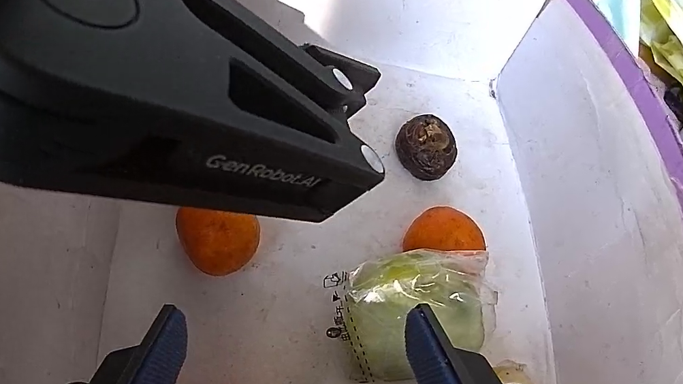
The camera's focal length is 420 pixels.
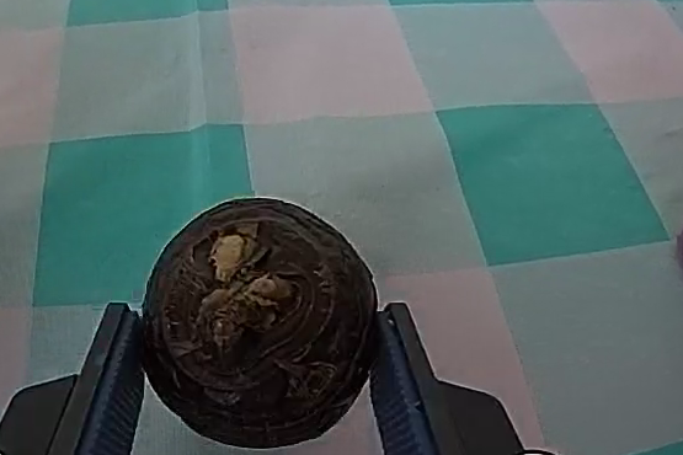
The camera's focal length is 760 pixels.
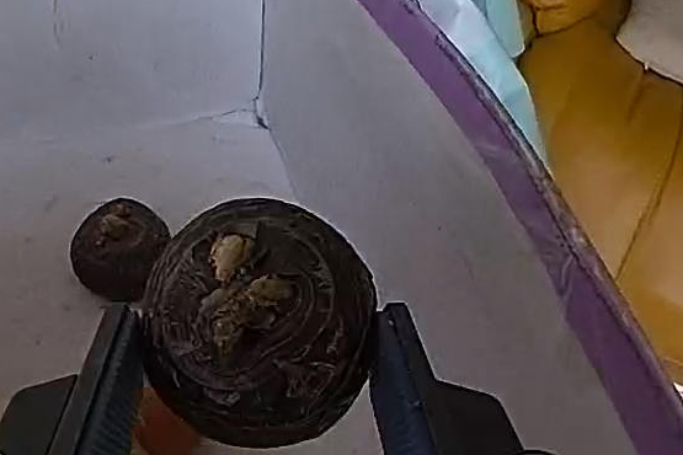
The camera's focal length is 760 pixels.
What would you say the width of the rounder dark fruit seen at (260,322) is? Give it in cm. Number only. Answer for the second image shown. 3.5
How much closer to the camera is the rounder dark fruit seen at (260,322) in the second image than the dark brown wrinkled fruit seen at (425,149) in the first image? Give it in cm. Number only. 11.6
